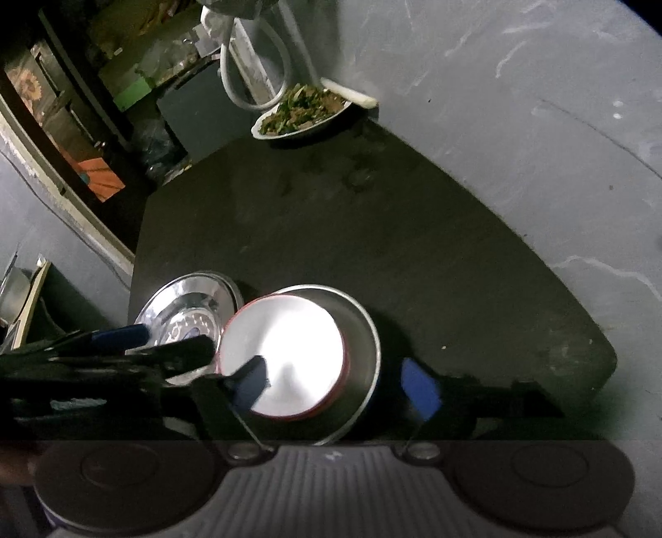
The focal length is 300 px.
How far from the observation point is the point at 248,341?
204mm

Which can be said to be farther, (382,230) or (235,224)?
(235,224)

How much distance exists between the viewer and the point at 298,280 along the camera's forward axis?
0.317 m

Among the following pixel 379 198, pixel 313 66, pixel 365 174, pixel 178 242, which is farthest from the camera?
pixel 313 66

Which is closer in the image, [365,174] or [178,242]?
[365,174]

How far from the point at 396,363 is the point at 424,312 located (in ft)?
0.169

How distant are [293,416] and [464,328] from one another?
0.150 metres

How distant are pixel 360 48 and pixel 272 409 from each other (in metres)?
0.460

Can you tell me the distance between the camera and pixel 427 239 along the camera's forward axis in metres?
0.297

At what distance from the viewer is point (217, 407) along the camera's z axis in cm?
7.4

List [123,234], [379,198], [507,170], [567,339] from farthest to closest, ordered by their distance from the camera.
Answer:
[123,234] → [379,198] → [507,170] → [567,339]

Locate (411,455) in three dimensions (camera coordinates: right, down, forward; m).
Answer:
(0.015, 0.034, 0.053)

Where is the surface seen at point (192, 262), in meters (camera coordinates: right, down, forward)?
(-0.198, -0.032, 0.396)

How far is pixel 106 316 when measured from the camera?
104.5 centimetres

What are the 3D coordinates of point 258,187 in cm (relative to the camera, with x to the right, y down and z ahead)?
(-11.8, -15.4, 45.3)

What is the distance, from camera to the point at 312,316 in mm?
199

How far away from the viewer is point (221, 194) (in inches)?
18.91

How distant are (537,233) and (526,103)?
12.2 cm

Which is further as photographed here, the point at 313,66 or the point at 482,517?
the point at 313,66

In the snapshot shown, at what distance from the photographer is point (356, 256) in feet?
1.022

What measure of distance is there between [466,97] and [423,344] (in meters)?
0.231

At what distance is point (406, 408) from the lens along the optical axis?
21.3 centimetres

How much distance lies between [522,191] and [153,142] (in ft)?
6.383
